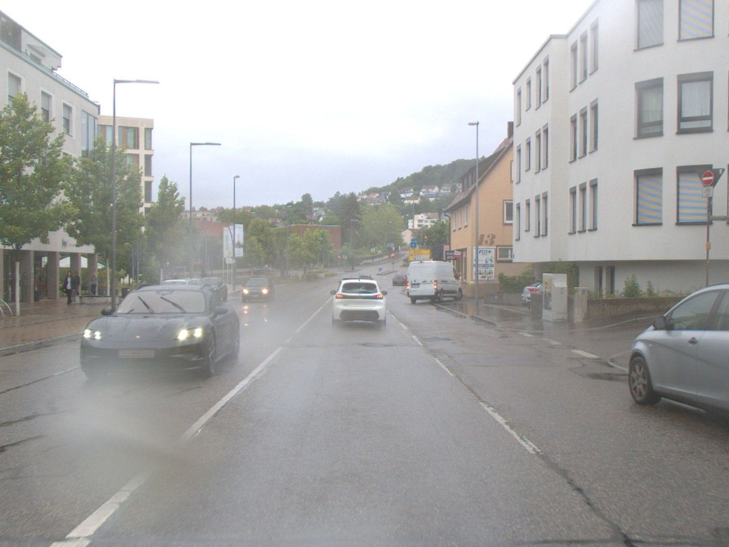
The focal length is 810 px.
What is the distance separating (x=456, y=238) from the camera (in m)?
66.5

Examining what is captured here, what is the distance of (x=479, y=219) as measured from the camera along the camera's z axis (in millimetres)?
57468

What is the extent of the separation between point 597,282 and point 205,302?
22.7 meters

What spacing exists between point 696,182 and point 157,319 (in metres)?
19.7

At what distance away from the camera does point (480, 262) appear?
57.5 meters

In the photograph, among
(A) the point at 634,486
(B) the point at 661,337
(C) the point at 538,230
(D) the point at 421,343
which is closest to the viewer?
(A) the point at 634,486

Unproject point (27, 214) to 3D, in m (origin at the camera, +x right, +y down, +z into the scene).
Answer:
(-13.62, -2.28, 33.00)

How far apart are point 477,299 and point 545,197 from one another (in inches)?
485

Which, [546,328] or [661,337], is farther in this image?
[546,328]

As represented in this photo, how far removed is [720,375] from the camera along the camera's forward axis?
8.73 meters

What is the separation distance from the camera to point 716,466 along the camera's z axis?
22.4ft

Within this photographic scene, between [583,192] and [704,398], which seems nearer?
[704,398]

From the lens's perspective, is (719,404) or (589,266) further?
(589,266)

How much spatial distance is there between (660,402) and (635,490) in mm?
4734

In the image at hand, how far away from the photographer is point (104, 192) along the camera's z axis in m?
46.1

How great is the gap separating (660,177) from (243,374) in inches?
736

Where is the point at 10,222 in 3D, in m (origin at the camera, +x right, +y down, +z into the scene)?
(-14.86, -2.04, 34.20)

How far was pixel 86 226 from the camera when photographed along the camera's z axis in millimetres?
46719

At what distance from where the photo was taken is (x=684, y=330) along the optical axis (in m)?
9.61

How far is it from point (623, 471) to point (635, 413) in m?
3.04

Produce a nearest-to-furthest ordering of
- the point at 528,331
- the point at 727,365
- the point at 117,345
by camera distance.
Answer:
the point at 727,365 < the point at 117,345 < the point at 528,331

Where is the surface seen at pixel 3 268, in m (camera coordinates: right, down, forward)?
(-18.99, -0.27, 42.88)

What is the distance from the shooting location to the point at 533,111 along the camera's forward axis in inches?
1506
